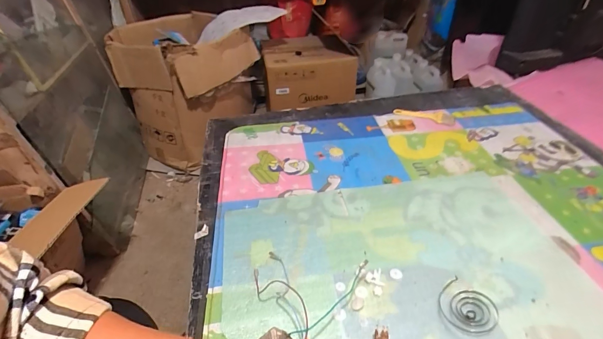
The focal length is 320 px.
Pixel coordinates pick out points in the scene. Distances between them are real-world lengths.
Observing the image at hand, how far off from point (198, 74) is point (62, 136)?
1.290 feet

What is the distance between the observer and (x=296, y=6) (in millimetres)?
1506

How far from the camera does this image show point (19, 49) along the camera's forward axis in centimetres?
73.0

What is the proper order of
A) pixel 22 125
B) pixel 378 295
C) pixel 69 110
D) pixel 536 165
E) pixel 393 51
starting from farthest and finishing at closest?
pixel 393 51 → pixel 69 110 → pixel 536 165 → pixel 22 125 → pixel 378 295

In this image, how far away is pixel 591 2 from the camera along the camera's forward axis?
1.143 m

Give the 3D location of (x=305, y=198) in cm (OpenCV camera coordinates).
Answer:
(0.9, 6.3, 70.4)

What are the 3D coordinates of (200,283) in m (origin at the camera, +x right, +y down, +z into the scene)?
(-0.174, 0.196, 0.558)

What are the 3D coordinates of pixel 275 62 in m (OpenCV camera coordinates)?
(-0.096, -0.399, 1.215)

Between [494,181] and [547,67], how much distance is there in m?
0.882

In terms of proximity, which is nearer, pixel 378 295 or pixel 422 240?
pixel 378 295

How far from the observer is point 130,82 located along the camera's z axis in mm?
1067

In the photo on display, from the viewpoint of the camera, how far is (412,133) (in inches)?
35.37

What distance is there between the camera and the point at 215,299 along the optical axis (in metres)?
0.530

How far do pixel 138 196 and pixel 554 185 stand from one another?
1234mm

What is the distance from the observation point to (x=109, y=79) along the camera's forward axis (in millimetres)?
1109

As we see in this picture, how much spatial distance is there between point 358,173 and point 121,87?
888 millimetres

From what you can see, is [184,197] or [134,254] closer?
[134,254]

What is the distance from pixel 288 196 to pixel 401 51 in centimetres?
113.4

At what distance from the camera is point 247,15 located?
118.0 centimetres

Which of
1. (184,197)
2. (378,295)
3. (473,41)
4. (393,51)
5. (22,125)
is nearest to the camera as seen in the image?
(378,295)

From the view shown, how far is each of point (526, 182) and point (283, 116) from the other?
2.139ft

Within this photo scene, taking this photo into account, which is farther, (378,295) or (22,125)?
(22,125)

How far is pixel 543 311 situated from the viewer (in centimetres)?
48.4
